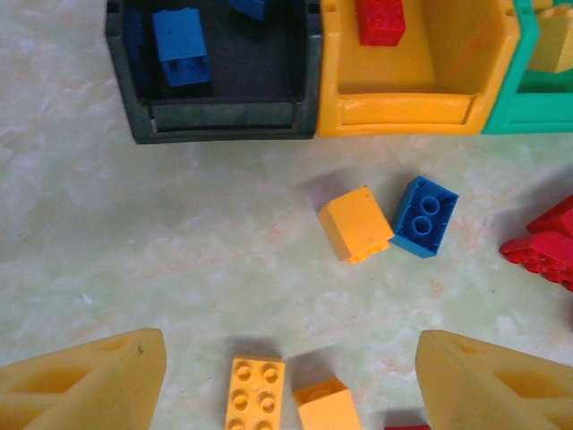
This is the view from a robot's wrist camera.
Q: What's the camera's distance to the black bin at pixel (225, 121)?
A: 9.0 in.
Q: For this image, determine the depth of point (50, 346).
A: 8.7 in.
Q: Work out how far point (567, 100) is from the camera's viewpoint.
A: 9.6 in.
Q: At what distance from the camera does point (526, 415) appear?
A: 2.1 in.
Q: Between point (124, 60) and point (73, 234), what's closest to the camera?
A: Point (124, 60).
